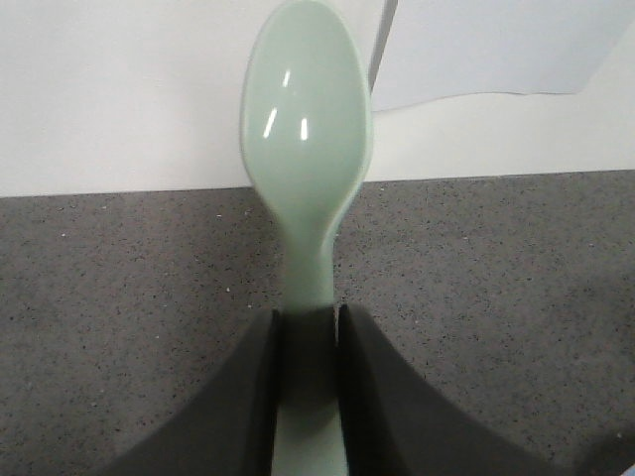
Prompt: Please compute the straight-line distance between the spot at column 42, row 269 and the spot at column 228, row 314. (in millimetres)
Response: 173

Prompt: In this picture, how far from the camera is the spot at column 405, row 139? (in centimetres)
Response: 47.7

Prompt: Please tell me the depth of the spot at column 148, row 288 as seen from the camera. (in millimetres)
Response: 431

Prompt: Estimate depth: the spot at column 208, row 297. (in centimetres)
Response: 42.9

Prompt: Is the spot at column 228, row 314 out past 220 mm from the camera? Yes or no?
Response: yes

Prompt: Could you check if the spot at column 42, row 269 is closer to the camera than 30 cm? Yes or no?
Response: no

